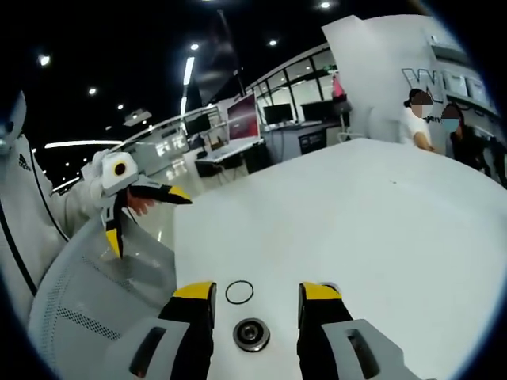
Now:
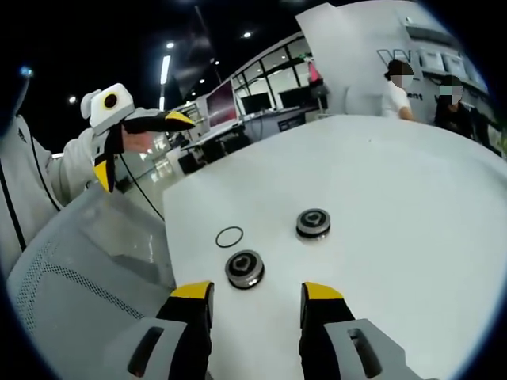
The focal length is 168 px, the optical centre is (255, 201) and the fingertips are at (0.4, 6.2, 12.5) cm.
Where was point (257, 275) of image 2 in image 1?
[263, 345]
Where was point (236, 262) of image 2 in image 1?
[244, 330]
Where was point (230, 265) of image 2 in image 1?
[239, 332]
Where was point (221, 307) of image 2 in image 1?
[227, 361]
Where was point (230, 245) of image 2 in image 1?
[240, 303]
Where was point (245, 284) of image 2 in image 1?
[252, 349]
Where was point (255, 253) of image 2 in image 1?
[262, 323]
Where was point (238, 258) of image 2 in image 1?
[246, 326]
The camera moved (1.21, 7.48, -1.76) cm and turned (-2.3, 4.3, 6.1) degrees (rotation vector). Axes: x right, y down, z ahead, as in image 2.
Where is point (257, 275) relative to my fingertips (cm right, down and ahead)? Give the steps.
Same point in image 1: (263, 345)
Lens distortion: too large to triangulate
Depth ~ 15.4 cm
Right of the camera ~ 0.2 cm
Down from the camera ~ 7.4 cm
Offset = (right, down, depth) - fingertips = (0.2, 7.4, 15.4) - (0.4, 6.2, 12.5) = (-0.2, 1.2, 2.9) cm
Would the fingertips close on that exact spot? no
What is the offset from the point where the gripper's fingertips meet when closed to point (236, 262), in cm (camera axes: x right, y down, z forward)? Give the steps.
Same point in image 1: (244, 330)
Lens distortion: too large to triangulate
Depth ~ 17.0 cm
Right of the camera ~ -2.0 cm
Down from the camera ~ 6.5 cm
Offset = (right, down, depth) - fingertips = (-2.0, 6.5, 17.0) - (0.4, 6.2, 12.5) = (-2.4, 0.3, 4.5) cm
Would the fingertips close on that exact spot? no
